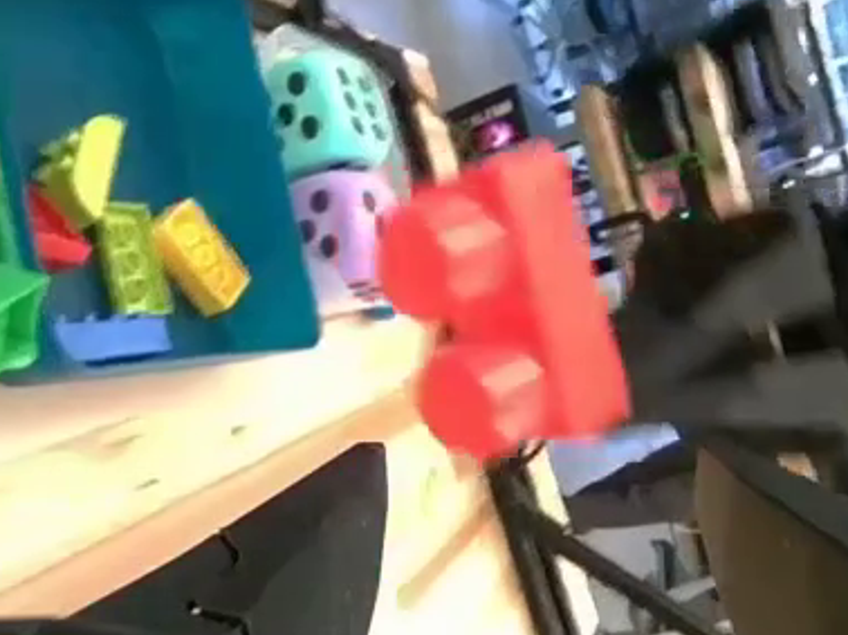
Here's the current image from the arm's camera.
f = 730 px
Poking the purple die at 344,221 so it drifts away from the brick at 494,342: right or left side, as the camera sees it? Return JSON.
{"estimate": "right"}

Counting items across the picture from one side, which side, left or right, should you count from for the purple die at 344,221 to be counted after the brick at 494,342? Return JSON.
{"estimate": "right"}

